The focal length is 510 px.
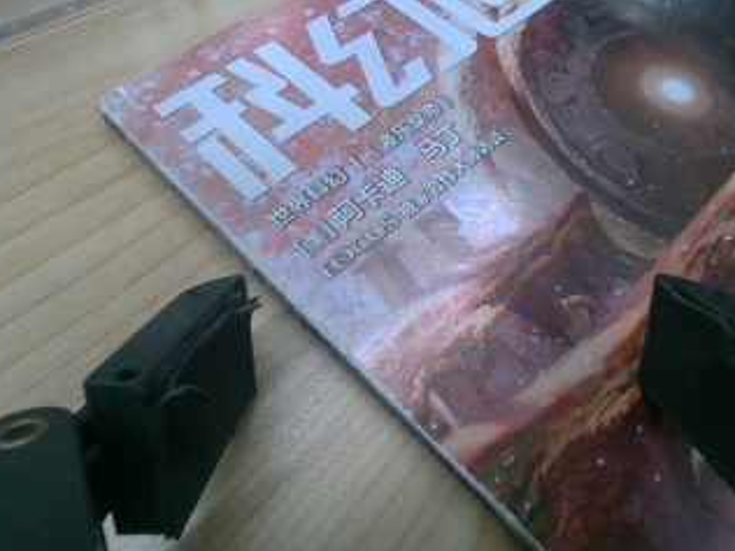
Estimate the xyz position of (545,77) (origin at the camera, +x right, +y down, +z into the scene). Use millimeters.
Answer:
(50, -56, 140)

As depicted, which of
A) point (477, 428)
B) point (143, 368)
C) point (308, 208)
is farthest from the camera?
point (308, 208)

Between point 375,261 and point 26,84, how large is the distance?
0.369ft

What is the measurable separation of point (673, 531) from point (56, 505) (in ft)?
0.311

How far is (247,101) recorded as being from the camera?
0.133 meters

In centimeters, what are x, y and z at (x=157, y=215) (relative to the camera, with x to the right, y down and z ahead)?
(-5.0, -1.5, 12.4)

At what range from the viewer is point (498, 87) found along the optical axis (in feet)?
0.453

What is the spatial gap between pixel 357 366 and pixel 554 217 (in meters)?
0.059

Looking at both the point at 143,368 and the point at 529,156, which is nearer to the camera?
the point at 143,368

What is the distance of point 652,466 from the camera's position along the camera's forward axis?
9.2 cm

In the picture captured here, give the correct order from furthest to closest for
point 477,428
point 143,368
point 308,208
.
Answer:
point 308,208
point 477,428
point 143,368

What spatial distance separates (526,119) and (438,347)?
70 millimetres

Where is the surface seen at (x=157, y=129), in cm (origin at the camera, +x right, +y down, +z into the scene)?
(-5.2, -3.7, 12.8)

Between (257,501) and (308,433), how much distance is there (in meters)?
0.015

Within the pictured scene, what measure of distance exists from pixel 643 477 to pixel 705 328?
0.035 meters

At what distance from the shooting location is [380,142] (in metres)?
0.127

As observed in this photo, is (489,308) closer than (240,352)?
No

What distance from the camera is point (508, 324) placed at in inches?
4.13

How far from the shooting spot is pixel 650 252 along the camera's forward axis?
0.114m

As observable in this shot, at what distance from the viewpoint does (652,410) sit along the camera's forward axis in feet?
0.316

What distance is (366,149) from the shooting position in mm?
126

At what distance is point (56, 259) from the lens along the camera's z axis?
0.385 feet
